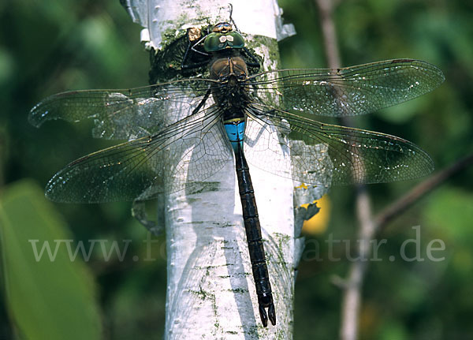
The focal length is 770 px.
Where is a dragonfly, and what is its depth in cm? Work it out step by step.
Pixel: (240, 132)
Edges: (35, 123), (441, 82)
Apparent size = √((441 − 35)² + (123 − 82)²) = 408 px
True size ≈ 9.8 cm
Distance from the camera = focal length × true size / apparent size = 770 × 9.8 / 408 = 18.5 cm
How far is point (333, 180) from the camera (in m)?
0.19
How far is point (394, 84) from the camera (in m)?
0.19
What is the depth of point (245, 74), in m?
0.18
